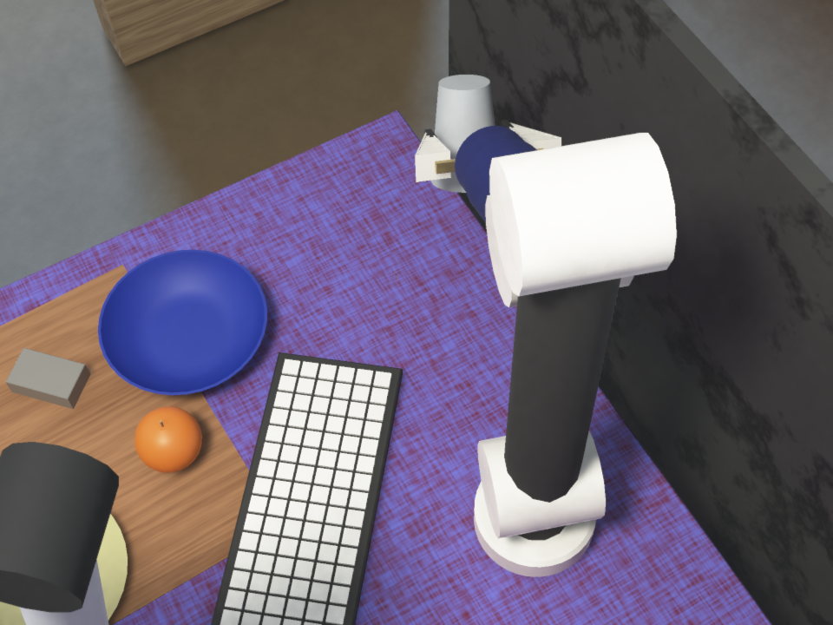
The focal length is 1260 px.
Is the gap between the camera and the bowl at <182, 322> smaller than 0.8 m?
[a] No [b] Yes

a

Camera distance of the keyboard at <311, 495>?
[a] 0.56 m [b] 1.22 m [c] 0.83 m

b

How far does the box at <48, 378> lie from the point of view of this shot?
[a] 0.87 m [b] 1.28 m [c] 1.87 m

b

